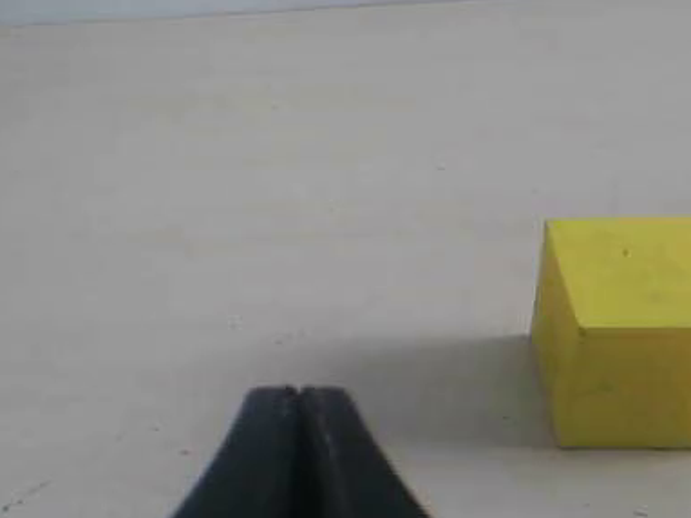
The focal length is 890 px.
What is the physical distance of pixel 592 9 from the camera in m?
0.632

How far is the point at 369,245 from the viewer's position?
1.409 ft

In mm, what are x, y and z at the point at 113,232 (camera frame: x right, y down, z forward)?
(-118, -13, 446)

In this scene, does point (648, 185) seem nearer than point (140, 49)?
Yes

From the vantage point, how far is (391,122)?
52.2 cm

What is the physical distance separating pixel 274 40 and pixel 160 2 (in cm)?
10.3

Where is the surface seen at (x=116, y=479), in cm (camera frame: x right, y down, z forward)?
(-8.4, 8.0, 32.7)

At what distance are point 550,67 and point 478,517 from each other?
340 millimetres

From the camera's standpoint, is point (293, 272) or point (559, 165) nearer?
point (293, 272)

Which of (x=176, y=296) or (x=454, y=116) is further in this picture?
(x=454, y=116)

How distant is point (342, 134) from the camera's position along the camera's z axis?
1.684ft

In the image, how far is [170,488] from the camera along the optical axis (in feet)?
1.059

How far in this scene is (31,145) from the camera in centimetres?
51.8

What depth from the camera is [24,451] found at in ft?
1.109

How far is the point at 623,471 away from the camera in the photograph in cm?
32.1

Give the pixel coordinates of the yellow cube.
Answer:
(648, 334)

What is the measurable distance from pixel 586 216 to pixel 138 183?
0.771 feet

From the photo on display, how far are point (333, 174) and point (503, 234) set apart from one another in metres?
0.101
